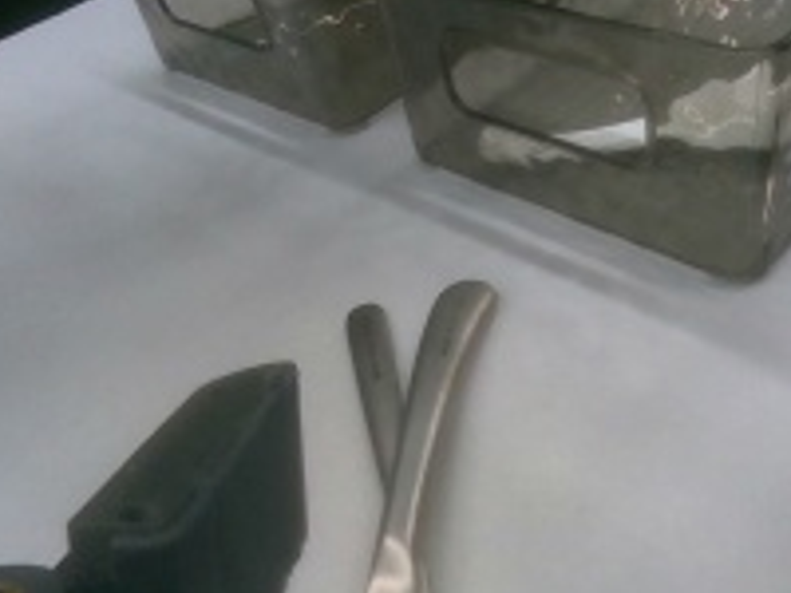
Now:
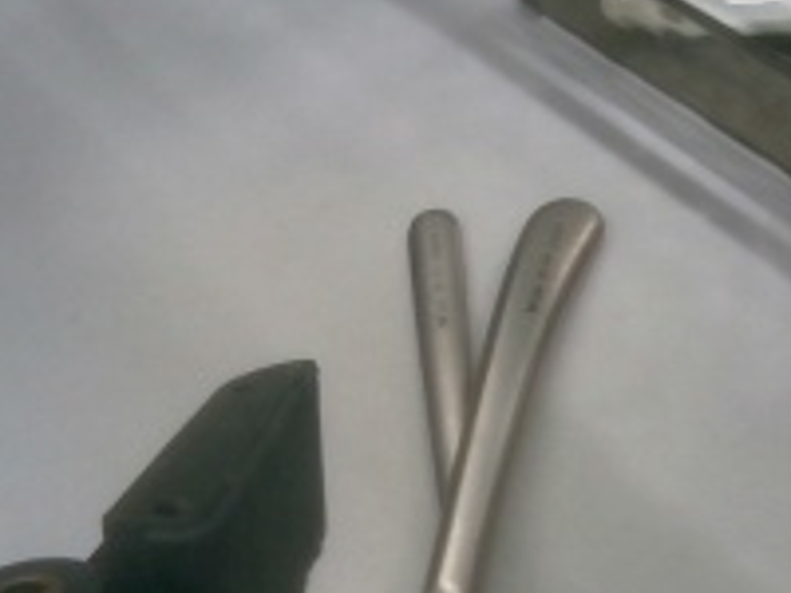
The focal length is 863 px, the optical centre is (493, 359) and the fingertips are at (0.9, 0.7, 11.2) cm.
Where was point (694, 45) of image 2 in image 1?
[551, 167]
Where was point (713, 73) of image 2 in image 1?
[569, 184]
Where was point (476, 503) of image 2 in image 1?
[412, 482]
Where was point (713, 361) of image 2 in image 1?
[592, 375]
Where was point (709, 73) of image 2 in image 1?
[566, 184]
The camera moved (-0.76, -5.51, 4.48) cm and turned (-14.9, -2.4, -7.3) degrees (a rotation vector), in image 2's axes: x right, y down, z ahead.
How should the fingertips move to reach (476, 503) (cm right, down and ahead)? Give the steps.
In image 1: (412, 482)
Lens distortion: small
Without the rotation = (412, 482) rotated by (14.9, 2.4, 7.3) degrees = (448, 248)
Parallax in y = 248 − 503 = -255 px
Pixels from centre = 248 − 359 = -111 px
Depth = (focal length × move down − pixels from centre × move ahead) / parallax = (863 × (-5.51) − (-111) × 4.48) / (-255) = (-4755.13 − (-497.28)) / (-255) = -4257.85 / (-255) = 16.7 cm
Right of the camera = (x − centre x) × depth / focal length = (476 − 493) × 16.7 / 863 = -0.3 cm
Down from the camera = (y − centre y) × depth / focal length = (503 − 359) × 16.7 / 863 = 2.8 cm
From the fingertips = (right, down, depth) − fingertips = (-0.3, 2.8, 16.7) − (0.9, 0.7, 11.2) = (-1.2, 2.1, 5.5) cm
Between the fingers? no
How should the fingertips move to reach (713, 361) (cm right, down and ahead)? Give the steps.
In image 1: (592, 375)
Lens distortion: small
Without the rotation = (592, 375) rotated by (14.9, 2.4, 7.3) degrees = (644, 162)
Parallax in y = 162 − 361 = -199 px
Pixels from centre = 162 − 359 = -197 px
Depth = (focal length × move down − pixels from centre × move ahead) / parallax = (863 × (-5.51) − (-197) × 4.48) / (-199) = (-4755.13 − (-882.56)) / (-199) = -3872.57 / (-199) = 19.5 cm
Right of the camera = (x − centre x) × depth / focal length = (713 − 493) × 19.5 / 863 = 5.0 cm
Down from the camera = (y − centre y) × depth / focal length = (361 − 359) × 19.5 / 863 = 0.0 cm
From the fingertips = (right, down, depth) − fingertips = (5.0, 0.0, 19.5) − (0.9, 0.7, 11.2) = (4.1, -0.7, 8.3) cm
Between the fingers? no
